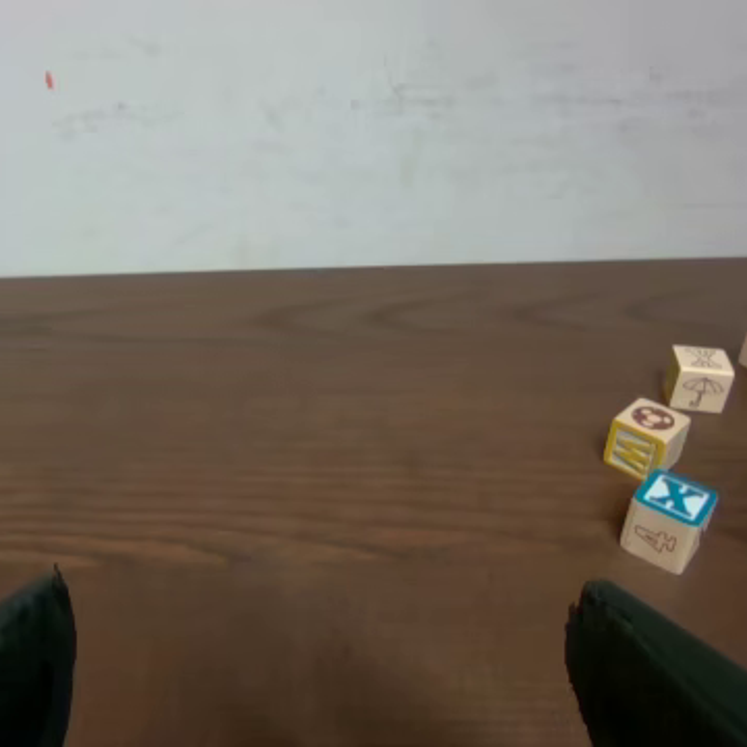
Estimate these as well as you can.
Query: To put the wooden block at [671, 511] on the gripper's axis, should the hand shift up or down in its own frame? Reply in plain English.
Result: For pointing at the wooden block at [671, 511], the required vertical shift in gripper coordinates is down.
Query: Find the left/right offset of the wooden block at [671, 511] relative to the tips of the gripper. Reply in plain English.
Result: The left-right offset of the wooden block at [671, 511] with respect to the end effector is 15.3 centimetres to the right.
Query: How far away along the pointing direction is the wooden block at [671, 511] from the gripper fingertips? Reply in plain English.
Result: The gripper's remaining advance to be level with the wooden block at [671, 511] is 16.8 centimetres.
